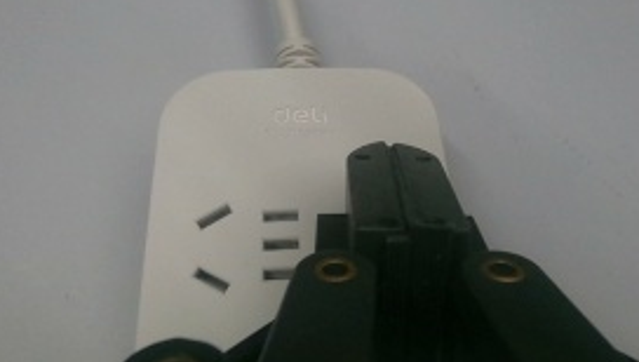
The spot at pixel x=456, y=92 appears at a camera distance of 17 cm.
Checking the spot at pixel x=222, y=153 against the spot at pixel x=203, y=1, the one with less depth is the spot at pixel x=222, y=153.
The nearer to the camera, of the spot at pixel x=438, y=71 and the spot at pixel x=233, y=222, is the spot at pixel x=233, y=222.
The camera depth at the spot at pixel x=579, y=27 is 18 cm.
Measured point to point, the spot at pixel x=323, y=208 and the spot at pixel x=222, y=153 are 3 cm apart.
The camera is separated from the spot at pixel x=323, y=208 by 11 cm.
